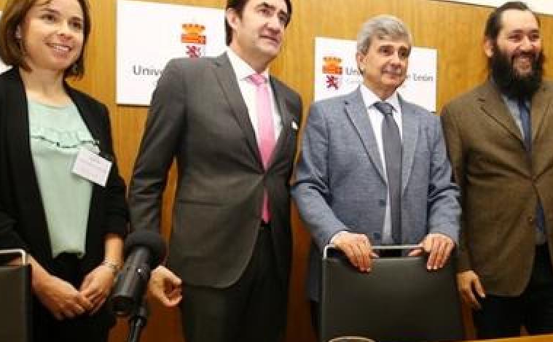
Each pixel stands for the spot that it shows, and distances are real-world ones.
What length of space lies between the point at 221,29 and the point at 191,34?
0.14 m

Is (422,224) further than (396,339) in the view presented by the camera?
Yes

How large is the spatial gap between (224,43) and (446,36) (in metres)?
1.22

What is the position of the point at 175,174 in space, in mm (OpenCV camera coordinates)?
(-471, 22, 2434)

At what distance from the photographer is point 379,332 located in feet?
4.43

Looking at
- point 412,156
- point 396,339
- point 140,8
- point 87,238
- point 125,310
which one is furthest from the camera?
point 140,8

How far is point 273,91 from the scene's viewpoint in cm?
207

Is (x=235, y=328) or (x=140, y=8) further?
(x=140, y=8)

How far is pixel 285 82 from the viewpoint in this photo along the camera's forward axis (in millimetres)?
2582

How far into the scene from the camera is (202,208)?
73.2 inches

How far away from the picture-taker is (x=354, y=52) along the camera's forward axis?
266cm

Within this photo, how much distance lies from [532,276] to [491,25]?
3.84 ft

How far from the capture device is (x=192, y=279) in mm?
1850

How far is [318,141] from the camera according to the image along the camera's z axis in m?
1.95

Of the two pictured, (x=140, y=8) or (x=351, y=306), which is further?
(x=140, y=8)

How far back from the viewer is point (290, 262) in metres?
2.00

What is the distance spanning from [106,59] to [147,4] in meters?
0.32

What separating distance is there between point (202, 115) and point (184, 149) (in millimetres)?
146

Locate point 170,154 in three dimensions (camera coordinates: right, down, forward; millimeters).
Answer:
(-384, -55, 1909)

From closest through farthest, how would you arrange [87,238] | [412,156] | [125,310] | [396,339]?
1. [125,310]
2. [396,339]
3. [87,238]
4. [412,156]

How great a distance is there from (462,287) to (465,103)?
792 millimetres

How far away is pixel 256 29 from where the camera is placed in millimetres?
1967

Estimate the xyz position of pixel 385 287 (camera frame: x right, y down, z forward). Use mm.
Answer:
(313, 333, 1396)
